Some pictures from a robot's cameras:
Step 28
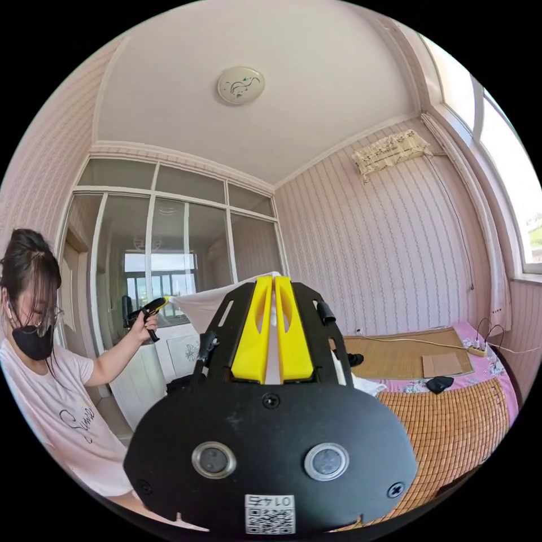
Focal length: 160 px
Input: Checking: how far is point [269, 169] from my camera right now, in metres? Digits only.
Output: 2.03
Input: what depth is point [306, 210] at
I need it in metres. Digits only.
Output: 2.13
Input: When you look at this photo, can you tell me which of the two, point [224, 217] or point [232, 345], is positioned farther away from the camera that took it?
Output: point [224, 217]
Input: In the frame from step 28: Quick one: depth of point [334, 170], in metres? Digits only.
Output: 1.73
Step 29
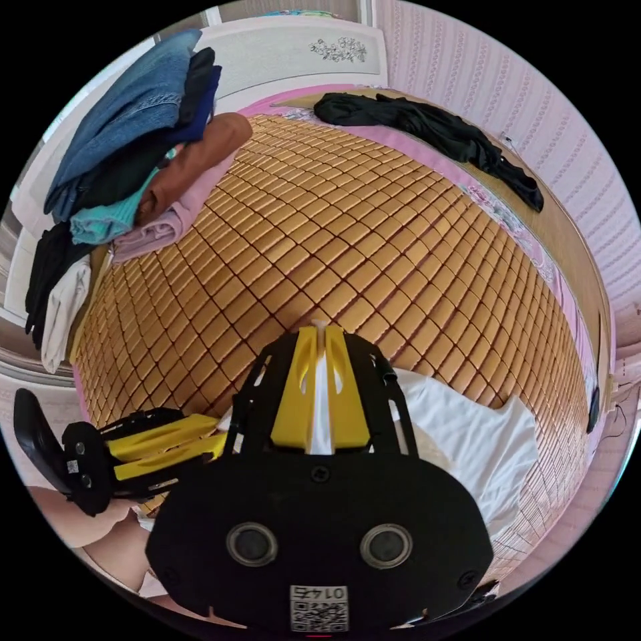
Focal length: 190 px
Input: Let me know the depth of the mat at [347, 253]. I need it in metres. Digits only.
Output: 0.19
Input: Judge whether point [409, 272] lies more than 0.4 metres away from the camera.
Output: No
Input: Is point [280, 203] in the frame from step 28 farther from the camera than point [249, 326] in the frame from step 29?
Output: Yes
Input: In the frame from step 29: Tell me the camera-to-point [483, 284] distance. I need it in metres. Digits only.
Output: 0.18
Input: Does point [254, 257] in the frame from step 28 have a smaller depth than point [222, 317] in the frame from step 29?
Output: No
